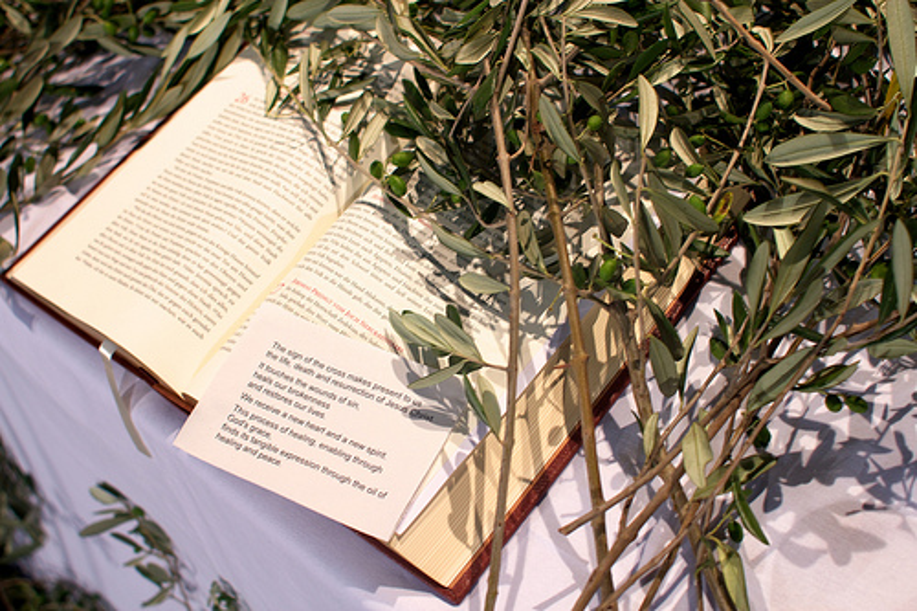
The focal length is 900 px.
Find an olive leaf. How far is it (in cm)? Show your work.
Location: (820, 147)
Edge pixels: (765, 158), (890, 138)
Size in pixels = √((890 − 765)² + (158 − 138)²) = 127 px
Physical size ≈ 5.4 cm
Depth = focal length × physical size ÷ size in pixels = 900 × 5.4 ÷ 127 = 38.3 cm
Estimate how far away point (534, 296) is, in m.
0.469
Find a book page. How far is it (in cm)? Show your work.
Location: (191, 228)
Edge pixels: (85, 323), (309, 125)
Size in pixels = √((309 − 85)² + (323 − 125)²) = 299 px
Physical size ≈ 17.7 cm
Depth = focal length × physical size ÷ size in pixels = 900 × 17.7 ÷ 299 = 53.3 cm
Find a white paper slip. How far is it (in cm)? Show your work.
Location: (321, 422)
Edge pixels: (211, 389), (435, 455)
Size in pixels = √((435 − 211)² + (455 − 389)²) = 234 px
Physical size ≈ 11.8 cm
Depth = focal length × physical size ÷ size in pixels = 900 × 11.8 ÷ 234 = 45.4 cm
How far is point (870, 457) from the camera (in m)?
0.447
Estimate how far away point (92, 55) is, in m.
0.699
